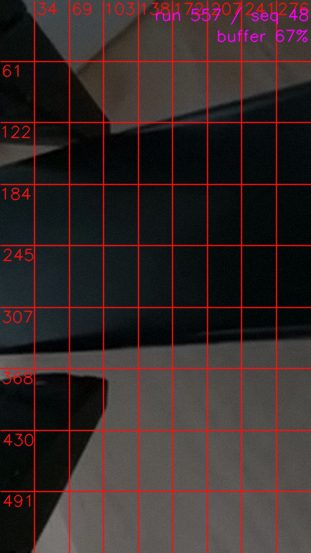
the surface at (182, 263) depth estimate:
8.5 cm
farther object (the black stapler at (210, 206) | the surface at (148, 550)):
the surface at (148, 550)
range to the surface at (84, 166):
9.5 cm
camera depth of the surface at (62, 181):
9.8 cm
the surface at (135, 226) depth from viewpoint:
9.0 cm
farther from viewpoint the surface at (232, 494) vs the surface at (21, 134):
the surface at (232, 494)
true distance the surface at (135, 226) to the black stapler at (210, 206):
1.3 cm
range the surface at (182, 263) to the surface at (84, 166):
2.2 cm
